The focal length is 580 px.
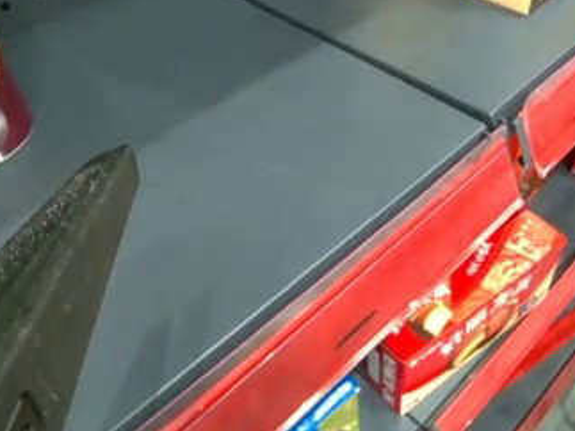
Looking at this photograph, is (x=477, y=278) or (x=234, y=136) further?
(x=477, y=278)

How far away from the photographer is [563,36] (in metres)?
0.335

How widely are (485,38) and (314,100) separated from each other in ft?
0.379

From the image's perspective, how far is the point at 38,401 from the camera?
0.282ft

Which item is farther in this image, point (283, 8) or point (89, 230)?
point (283, 8)

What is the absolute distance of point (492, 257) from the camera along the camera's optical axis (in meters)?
0.579

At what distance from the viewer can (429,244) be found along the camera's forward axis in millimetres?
278

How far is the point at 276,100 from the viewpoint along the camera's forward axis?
1.009 ft

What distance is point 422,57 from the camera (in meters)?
0.326

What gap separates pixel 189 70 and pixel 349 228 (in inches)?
5.72

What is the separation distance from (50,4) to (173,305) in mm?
245

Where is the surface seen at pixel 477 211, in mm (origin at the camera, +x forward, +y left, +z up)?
(297, -99, 2)

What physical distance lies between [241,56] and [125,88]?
0.067 meters

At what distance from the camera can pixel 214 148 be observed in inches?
11.28

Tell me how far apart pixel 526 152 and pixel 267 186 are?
150mm

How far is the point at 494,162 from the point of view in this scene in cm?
29.6

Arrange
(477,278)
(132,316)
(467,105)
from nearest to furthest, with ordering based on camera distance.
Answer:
(132,316), (467,105), (477,278)

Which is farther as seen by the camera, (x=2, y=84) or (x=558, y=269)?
(x=558, y=269)

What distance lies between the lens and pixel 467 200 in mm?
288

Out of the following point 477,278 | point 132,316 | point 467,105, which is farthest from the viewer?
point 477,278

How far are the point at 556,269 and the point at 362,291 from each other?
1.478 feet

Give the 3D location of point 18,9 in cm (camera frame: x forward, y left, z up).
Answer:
(36.4, 16.6, 12.7)

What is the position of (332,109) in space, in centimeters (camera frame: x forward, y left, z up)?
(30.0, -2.3, 5.5)
